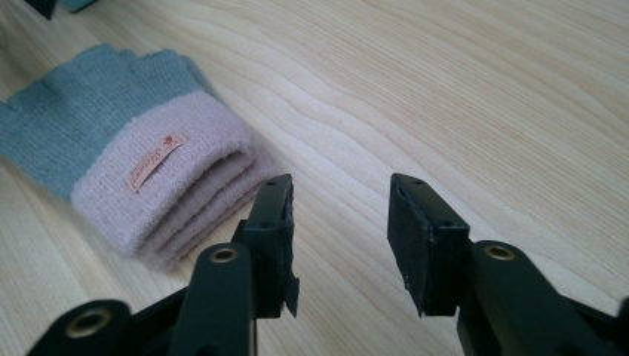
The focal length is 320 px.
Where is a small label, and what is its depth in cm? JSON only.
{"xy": [174, 140], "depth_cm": 14.6}
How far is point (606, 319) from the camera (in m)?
0.060
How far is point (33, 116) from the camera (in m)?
0.191
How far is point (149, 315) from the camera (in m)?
0.062
